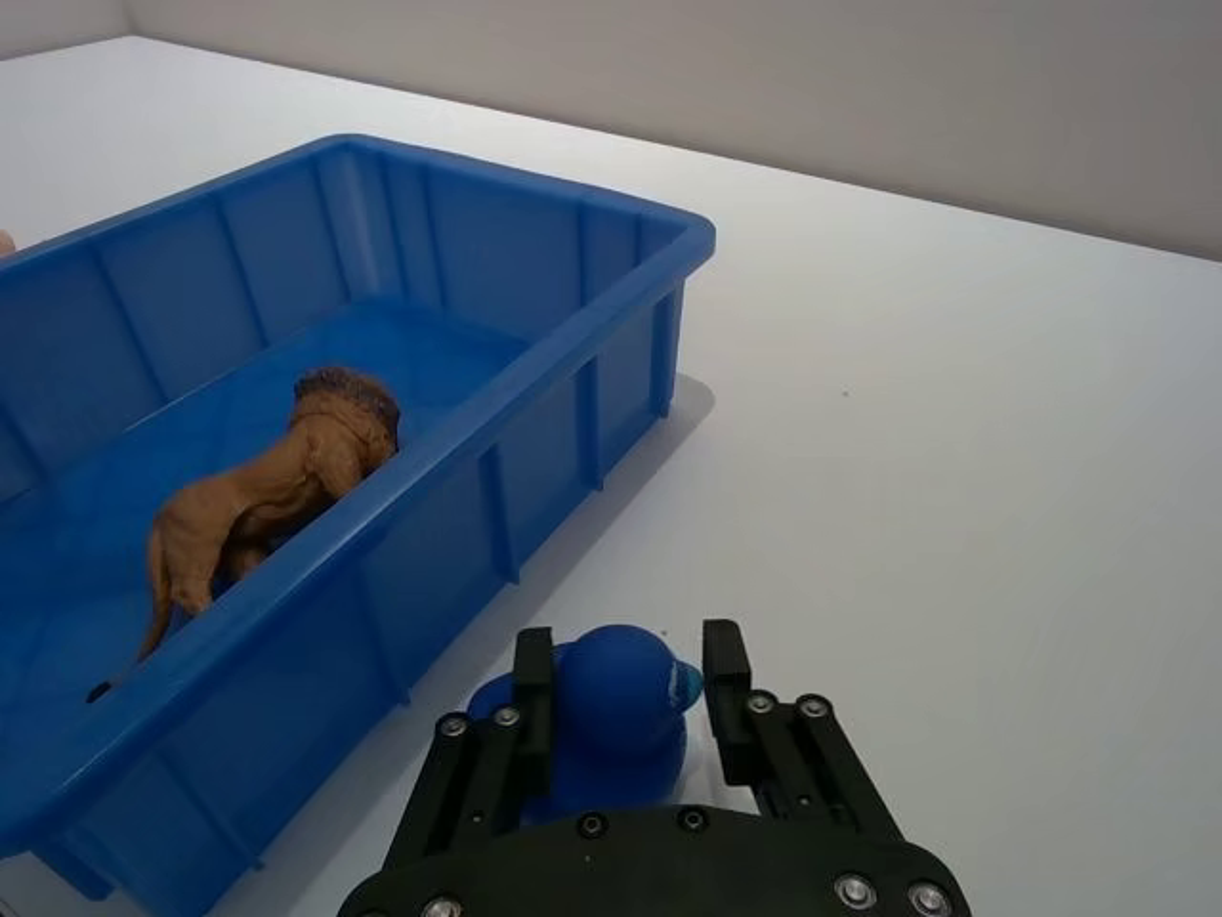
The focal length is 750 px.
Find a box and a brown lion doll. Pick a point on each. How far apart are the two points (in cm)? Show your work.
Box: at (556, 440), depth ≈ 22.4 cm
Brown lion doll: at (270, 497), depth ≈ 21.6 cm
Difference in the image plane ≈ 8.4 cm
Depth difference = 22.4 - 21.6 = 0.8 cm
Total distance = √(difference in the image plane² + depth difference²) = √(8.4² + 0.8²) = 8.4 cm
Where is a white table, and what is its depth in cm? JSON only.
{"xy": [993, 423], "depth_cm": 29.4}
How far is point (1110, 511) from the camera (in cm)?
25.9
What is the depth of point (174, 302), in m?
0.271
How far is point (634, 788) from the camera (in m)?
0.158
